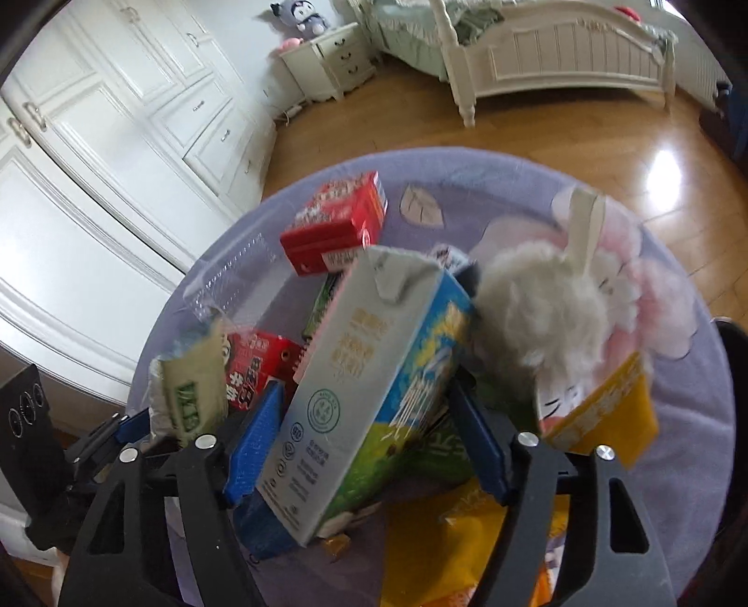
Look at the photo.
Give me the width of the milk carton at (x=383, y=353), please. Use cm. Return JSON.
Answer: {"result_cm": 4.7}
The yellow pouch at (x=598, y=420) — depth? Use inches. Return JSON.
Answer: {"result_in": 2.7}
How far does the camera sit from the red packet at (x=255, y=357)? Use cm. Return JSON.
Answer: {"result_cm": 15.8}
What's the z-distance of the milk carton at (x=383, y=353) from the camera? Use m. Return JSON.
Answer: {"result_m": 0.087}
